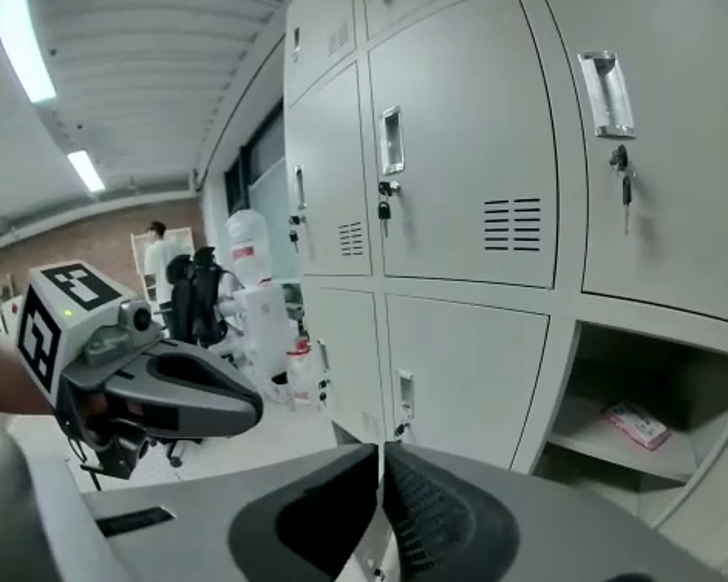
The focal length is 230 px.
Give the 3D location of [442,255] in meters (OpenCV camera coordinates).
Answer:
(0.114, -0.054, 0.334)

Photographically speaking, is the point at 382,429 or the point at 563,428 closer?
the point at 563,428

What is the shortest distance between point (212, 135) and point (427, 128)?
387.4 cm

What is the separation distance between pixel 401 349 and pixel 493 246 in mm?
250

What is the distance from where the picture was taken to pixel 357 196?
0.44m

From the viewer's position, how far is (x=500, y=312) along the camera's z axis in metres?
0.28

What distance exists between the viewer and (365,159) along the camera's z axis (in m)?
0.41

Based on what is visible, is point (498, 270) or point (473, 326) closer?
point (498, 270)

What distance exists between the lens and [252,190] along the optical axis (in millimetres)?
3003

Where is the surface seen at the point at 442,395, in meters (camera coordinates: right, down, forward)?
(0.140, 0.184, 0.373)

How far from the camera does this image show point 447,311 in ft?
1.13

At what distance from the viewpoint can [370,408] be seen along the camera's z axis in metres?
0.55

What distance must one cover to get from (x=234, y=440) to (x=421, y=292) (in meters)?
1.64

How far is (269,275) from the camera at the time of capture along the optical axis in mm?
1711

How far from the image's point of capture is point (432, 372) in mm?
384

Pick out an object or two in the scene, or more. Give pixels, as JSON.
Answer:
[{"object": "small flat packet", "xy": [637, 426]}]

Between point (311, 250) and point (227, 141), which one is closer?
point (311, 250)

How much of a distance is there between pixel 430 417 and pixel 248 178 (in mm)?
3700
